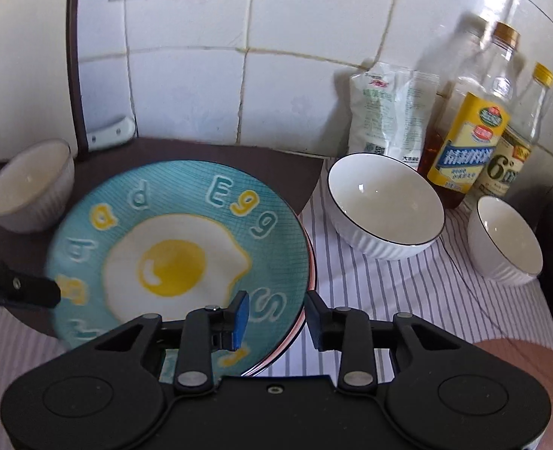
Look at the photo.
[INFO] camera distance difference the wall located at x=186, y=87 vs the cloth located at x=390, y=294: 2.8 in.
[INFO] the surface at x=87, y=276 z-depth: 7.0 in.
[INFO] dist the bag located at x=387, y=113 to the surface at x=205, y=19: 9.2 in.
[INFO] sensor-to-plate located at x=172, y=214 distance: 9.3 in.
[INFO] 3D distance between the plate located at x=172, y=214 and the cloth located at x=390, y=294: 8.3 in.
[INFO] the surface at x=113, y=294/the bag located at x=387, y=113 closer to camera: The surface at x=113, y=294.
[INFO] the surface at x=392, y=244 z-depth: 8.0 in.
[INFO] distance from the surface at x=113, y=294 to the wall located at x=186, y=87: 10.2 in.
